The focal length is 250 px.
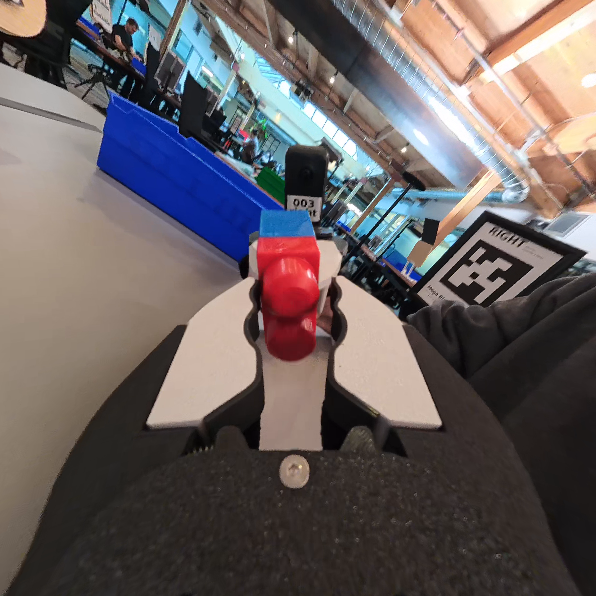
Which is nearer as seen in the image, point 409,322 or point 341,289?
point 341,289

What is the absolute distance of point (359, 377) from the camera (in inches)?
2.85

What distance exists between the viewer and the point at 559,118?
309.8cm

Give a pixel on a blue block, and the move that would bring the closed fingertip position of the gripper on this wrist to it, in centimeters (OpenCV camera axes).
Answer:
(285, 223), offset (-0.6, -3.2, -0.3)

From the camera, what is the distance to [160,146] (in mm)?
361

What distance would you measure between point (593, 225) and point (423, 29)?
335.1 centimetres

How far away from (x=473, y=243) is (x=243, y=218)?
63.3 cm

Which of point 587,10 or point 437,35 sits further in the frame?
point 437,35

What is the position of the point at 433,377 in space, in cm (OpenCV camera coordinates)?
(3.9, 2.3, 7.3)

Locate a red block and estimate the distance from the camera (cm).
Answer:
[286,290], 11.0 cm

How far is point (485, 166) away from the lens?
3830 mm

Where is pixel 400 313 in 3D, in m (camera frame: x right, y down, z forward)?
(0.865, 0.127, 2.108)

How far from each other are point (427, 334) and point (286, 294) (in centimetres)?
40.0

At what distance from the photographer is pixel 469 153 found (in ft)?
12.347

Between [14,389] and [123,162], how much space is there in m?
0.366

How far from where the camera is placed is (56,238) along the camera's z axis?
0.722ft

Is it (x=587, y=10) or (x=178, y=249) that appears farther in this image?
(x=587, y=10)

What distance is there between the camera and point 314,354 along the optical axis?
1.163ft

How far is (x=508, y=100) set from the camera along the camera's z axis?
125.37 inches
